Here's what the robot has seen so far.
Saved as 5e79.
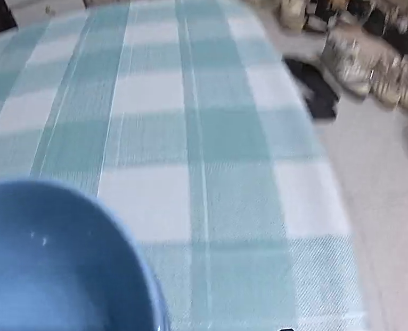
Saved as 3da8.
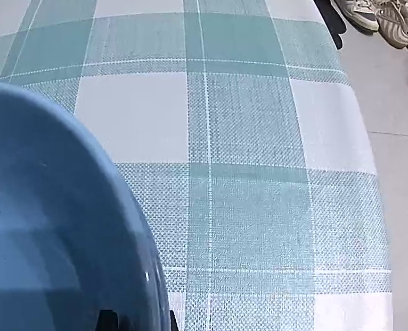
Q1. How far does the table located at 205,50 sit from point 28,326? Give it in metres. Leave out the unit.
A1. 0.219

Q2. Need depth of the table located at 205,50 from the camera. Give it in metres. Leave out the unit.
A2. 0.241

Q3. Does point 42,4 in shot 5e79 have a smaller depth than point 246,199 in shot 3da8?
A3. No.

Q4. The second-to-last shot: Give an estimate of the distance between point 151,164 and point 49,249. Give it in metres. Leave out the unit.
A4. 0.135

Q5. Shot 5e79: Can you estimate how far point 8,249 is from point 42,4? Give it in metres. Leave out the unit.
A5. 1.530

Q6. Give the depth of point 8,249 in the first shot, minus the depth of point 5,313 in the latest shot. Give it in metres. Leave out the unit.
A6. 0.034

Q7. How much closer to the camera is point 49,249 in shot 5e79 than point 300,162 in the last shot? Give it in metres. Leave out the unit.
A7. 0.037

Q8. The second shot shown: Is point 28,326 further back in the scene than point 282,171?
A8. No.

